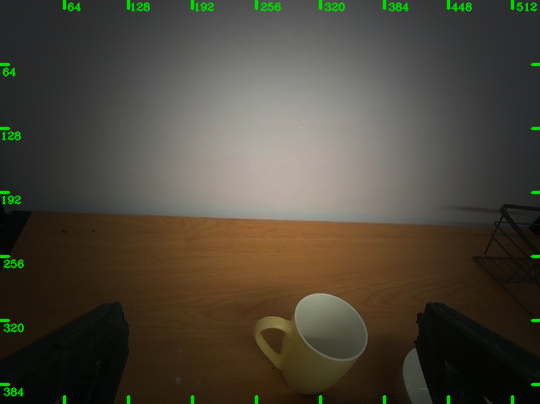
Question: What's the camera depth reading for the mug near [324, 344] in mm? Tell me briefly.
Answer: 390 millimeters, roughly.

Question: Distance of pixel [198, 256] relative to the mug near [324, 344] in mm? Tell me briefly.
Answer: About 235 millimeters.

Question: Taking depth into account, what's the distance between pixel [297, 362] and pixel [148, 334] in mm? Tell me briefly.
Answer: Close to 186 millimeters.

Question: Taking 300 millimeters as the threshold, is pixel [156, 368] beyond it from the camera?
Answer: yes

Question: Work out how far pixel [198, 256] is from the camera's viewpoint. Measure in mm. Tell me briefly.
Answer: 521 millimeters from the camera.

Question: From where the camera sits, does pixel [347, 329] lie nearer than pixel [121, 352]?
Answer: no

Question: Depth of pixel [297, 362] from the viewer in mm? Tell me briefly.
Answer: Approximately 346 millimeters.

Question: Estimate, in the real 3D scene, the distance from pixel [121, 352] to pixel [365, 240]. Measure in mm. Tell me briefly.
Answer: Somewhere around 611 millimeters.

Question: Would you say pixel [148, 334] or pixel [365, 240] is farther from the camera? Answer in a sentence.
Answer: Pixel [365, 240], it's more distant.

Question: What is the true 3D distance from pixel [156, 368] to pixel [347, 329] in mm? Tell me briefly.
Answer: About 220 millimeters.

